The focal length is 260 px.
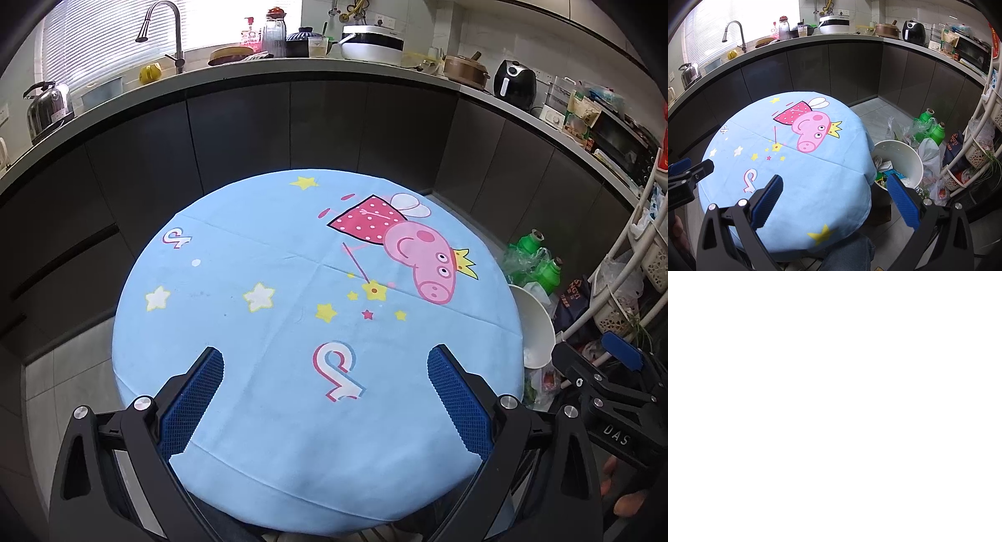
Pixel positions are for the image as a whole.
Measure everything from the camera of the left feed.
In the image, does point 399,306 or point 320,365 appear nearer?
point 320,365

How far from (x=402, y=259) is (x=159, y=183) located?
76.0 cm

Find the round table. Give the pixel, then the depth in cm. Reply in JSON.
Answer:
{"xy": [292, 267], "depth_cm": 31.8}

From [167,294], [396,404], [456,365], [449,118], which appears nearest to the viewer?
[456,365]

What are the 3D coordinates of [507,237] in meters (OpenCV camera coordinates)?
(1.029, -0.248, 1.200)

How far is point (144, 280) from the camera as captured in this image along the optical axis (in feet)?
0.939

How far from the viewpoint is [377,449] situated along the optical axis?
18.5 cm

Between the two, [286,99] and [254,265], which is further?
[286,99]

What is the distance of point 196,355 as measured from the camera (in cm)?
23.1

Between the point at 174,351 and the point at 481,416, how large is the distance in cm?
27.3

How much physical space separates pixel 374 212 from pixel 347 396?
294 mm

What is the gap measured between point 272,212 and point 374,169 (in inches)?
36.12

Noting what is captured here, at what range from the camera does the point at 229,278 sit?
0.988 feet

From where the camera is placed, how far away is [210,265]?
0.313 metres

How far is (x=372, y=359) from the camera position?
245 millimetres

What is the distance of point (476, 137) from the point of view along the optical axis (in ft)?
3.562

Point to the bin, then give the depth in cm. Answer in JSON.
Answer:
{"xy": [539, 321], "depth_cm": 42.0}

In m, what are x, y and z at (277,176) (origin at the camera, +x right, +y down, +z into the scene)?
(-0.100, -0.204, 0.466)

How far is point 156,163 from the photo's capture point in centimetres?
59.5
